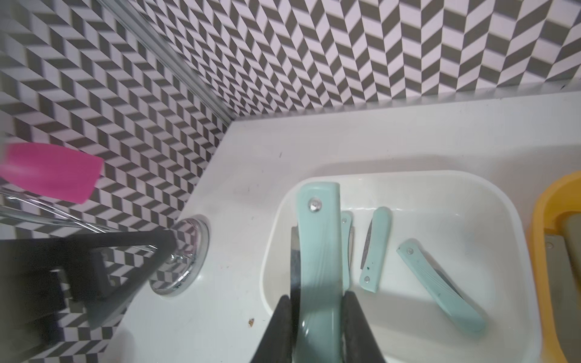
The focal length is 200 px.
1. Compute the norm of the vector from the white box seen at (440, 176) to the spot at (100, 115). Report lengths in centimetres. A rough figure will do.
61 centimetres
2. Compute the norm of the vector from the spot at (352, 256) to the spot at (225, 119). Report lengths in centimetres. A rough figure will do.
53 centimetres
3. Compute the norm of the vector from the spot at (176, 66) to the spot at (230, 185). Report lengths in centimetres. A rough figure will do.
31 centimetres
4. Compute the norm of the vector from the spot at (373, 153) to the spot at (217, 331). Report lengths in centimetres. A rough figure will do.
35 centimetres
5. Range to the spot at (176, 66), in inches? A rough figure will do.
19 inches
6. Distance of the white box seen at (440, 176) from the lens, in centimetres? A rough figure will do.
22 centimetres
